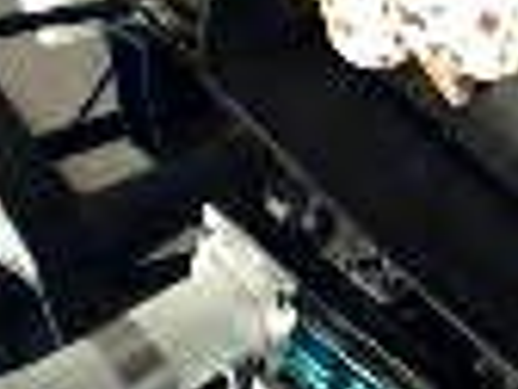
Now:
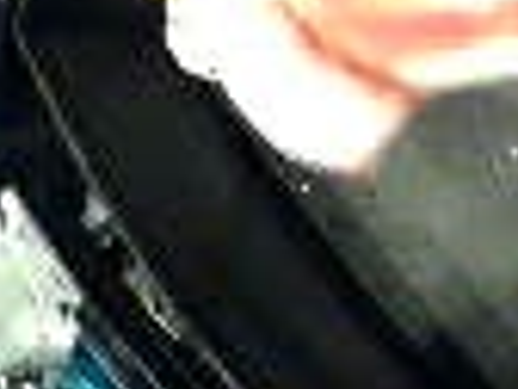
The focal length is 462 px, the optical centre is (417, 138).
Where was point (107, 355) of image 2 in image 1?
[327, 330]
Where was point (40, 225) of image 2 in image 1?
[244, 229]
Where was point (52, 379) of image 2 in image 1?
[274, 363]
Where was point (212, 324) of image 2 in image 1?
[435, 278]
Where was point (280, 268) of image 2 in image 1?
[480, 219]
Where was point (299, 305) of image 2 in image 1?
[504, 248]
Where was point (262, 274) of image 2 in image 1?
[467, 227]
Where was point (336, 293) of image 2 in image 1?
out of view
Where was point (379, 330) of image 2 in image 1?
out of view
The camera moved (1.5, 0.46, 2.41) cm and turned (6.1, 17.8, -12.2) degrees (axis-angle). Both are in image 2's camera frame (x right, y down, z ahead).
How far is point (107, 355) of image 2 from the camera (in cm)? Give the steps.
In image 1: (327, 330)
Lens distortion: too large to triangulate
Depth by eye ~ 32.6 cm
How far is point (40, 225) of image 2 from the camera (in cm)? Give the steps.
In image 1: (244, 229)
Lens distortion: too large to triangulate
Depth by eye ~ 33.1 cm
